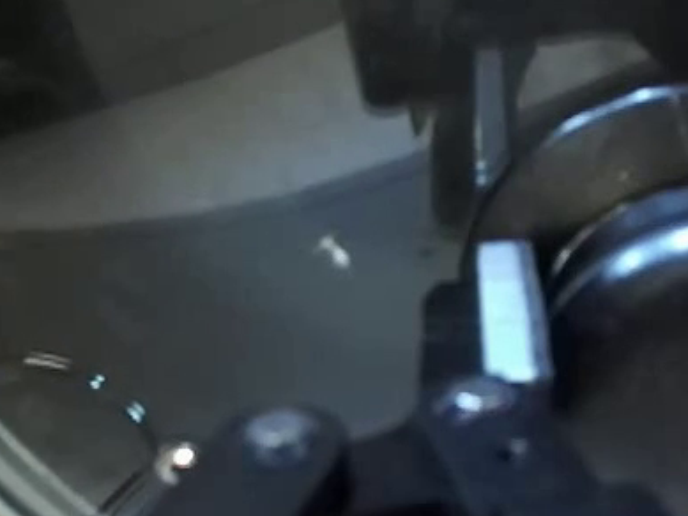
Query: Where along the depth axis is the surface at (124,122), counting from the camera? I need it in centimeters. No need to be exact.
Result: 20
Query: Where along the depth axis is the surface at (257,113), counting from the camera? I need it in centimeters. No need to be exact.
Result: 20
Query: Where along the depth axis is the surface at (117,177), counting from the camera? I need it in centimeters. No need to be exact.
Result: 20
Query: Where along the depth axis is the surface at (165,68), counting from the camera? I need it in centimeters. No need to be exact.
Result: 19
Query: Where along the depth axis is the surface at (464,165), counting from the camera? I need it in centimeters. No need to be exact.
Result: 19
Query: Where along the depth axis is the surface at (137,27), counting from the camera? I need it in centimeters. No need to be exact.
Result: 19
